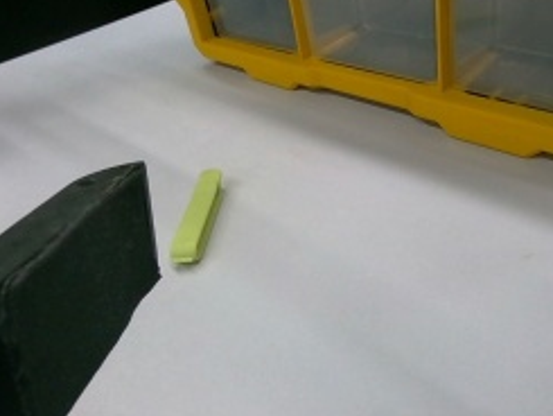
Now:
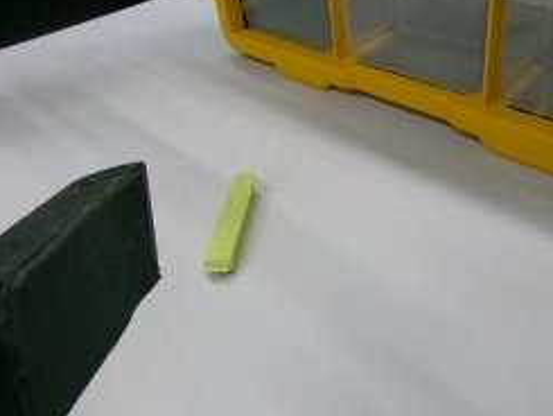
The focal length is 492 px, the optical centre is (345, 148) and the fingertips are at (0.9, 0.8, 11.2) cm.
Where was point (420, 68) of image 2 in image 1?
[381, 62]
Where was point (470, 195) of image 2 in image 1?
[430, 178]
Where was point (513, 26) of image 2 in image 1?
[467, 16]
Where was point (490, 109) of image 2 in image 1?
[447, 95]
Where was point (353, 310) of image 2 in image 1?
[314, 291]
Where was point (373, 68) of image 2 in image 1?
[336, 65]
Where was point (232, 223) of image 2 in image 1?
[197, 216]
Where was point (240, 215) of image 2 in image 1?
[205, 209]
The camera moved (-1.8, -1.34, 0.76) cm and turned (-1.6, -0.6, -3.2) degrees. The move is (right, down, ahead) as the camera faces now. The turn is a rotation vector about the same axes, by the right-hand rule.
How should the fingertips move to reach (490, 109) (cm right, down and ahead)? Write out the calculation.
In image 1: (447, 95)
Lens distortion: small
Without the rotation = (447, 95) rotated by (1.6, 0.6, 3.2) degrees = (456, 87)
Parallax in x = 456 − 490 = -34 px
Pixels from centre = 456 − 345 = 111 px
Depth = (focal length × move right − pixels from centre × move ahead) / parallax = (492 × (-1.8) − 111 × 0.76) / (-34) = (-885.6 − 84.36) / (-34) = -969.96 / (-34) = 28.5 cm
Right of the camera = (x − centre x) × depth / focal length = (490 − 345) × 28.5 / 492 = 8.4 cm
Down from the camera = (y − centre y) × depth / focal length = (109 − 148) × 28.5 / 492 = -2.3 cm
Offset = (right, down, depth) − fingertips = (8.4, -2.3, 28.5) − (0.9, 0.8, 11.2) = (7.5, -3.1, 17.3) cm
Between the fingers? no
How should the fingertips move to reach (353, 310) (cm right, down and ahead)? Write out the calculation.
In image 1: (314, 291)
Lens distortion: small
Without the rotation = (314, 291) rotated by (1.6, 0.6, 3.2) degrees = (312, 274)
Parallax in x = 312 − 353 = -41 px
Pixels from centre = 312 − 345 = -33 px
Depth = (focal length × move right − pixels from centre × move ahead) / parallax = (492 × (-1.8) − (-33) × 0.76) / (-41) = (-885.6 − (-25.08)) / (-41) = -860.52 / (-41) = 21.0 cm
Right of the camera = (x − centre x) × depth / focal length = (353 − 345) × 21.0 / 492 = 0.3 cm
Down from the camera = (y − centre y) × depth / focal length = (310 − 148) × 21.0 / 492 = 6.9 cm
Offset = (right, down, depth) − fingertips = (0.3, 6.9, 21.0) − (0.9, 0.8, 11.2) = (-0.6, 6.1, 9.8) cm
Between the fingers? no
